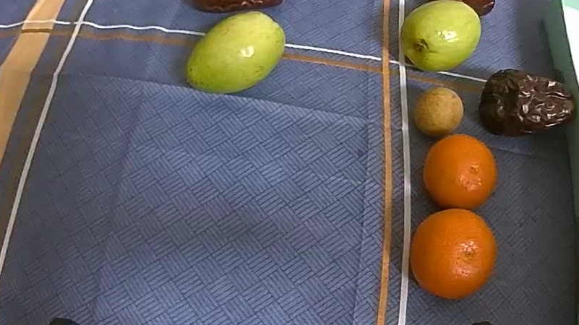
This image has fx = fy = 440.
What's your best estimate of how long the green fruit near (242, 47) is?
(A) 5 cm
(B) 11 cm
(C) 2 cm
Answer: A
Could you work out the distance between the small yellow fruit near (439, 112) and the green fruit near (242, 47)?
(A) 14 cm
(B) 10 cm
Answer: B
